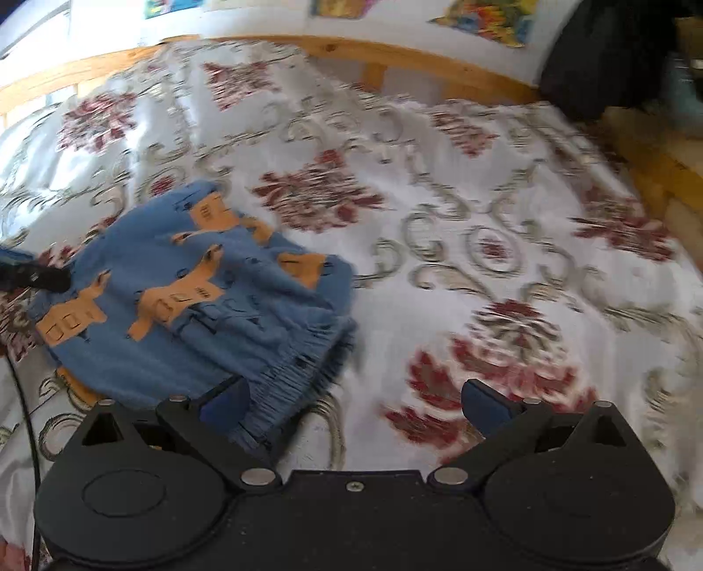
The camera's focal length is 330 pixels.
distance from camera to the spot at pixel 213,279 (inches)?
about 7.9 inches
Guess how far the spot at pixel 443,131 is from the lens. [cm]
about 40.1 centimeters
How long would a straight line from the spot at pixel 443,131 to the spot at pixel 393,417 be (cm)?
about 39.3 centimeters
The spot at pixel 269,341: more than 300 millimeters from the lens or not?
no
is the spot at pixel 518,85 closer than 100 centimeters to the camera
yes
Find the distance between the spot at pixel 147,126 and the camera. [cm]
about 37.1 centimeters
